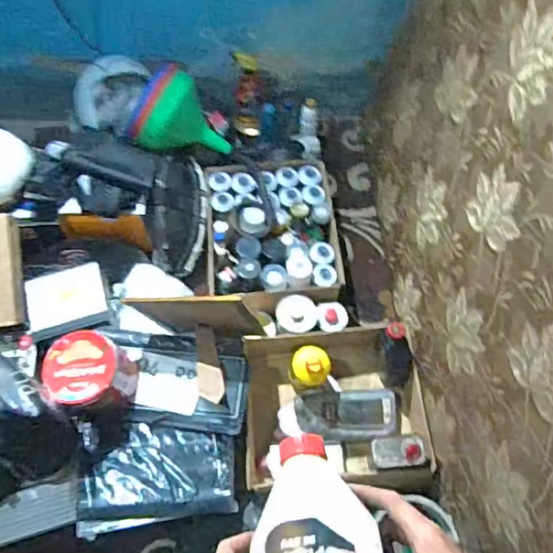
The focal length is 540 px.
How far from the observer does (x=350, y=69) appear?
148.3 centimetres

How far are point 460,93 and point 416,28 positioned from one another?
11.43 inches

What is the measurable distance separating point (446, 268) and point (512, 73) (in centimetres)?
43.0

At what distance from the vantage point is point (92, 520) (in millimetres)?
1177

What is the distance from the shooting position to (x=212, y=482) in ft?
3.861

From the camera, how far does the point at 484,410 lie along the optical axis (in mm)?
1036

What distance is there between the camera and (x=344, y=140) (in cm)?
167.5

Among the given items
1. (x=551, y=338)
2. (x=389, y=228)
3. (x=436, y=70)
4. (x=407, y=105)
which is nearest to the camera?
(x=551, y=338)

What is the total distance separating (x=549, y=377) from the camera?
830 millimetres

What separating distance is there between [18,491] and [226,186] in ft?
2.974

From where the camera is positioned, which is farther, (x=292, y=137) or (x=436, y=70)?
(x=292, y=137)

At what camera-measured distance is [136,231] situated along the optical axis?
145.0 centimetres

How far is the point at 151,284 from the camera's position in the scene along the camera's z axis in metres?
1.497

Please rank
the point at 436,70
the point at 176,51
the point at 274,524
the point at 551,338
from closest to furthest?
1. the point at 274,524
2. the point at 551,338
3. the point at 436,70
4. the point at 176,51

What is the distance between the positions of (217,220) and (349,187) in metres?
0.445

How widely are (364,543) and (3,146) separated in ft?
4.252

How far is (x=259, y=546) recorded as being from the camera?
1.491 feet

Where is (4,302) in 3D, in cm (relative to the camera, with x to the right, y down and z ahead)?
(-66.2, 6.1, 132.8)

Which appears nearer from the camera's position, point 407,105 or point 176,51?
point 407,105

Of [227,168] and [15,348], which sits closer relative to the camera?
[15,348]

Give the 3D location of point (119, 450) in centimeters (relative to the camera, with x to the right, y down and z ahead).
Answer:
(-34.3, 37.8, 121.5)

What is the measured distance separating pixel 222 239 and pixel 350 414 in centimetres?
54.9

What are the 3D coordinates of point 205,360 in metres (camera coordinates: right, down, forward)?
(-0.160, 0.187, 1.237)
